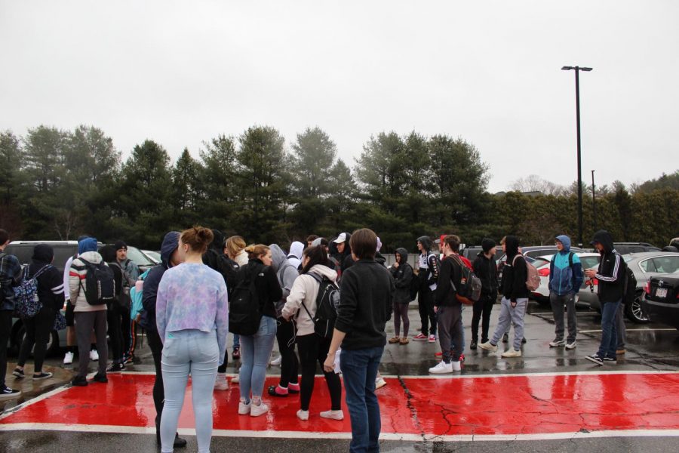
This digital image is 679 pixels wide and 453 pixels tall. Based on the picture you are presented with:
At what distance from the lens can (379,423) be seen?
406 cm

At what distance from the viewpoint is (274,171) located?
34500mm

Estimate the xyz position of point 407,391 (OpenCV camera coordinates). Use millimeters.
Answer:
(843, 2059, 6102)

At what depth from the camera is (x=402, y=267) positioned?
870 centimetres

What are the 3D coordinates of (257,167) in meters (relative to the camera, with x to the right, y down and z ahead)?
(-5.63, -4.02, 33.59)

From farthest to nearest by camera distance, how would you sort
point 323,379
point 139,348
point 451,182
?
1. point 451,182
2. point 139,348
3. point 323,379

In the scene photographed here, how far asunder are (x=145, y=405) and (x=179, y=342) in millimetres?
2576

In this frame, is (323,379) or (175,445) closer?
(175,445)

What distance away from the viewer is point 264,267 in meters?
5.23

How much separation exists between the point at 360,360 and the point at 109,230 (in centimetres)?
3516

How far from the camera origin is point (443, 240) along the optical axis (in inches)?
278

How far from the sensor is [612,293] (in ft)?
23.4

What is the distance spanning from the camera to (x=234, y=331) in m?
5.05

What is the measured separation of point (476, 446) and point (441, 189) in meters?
30.5

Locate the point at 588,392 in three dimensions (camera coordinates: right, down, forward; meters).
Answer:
(3.04, 2.03, 5.97)

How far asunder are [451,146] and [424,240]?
1045 inches

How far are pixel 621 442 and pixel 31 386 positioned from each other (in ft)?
22.5

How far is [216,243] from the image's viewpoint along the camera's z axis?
6.36m

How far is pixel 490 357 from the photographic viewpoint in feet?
25.9

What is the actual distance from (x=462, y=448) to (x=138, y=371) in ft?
16.1

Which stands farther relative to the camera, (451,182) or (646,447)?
(451,182)

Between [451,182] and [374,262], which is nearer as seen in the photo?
[374,262]

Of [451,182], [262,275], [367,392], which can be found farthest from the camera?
[451,182]
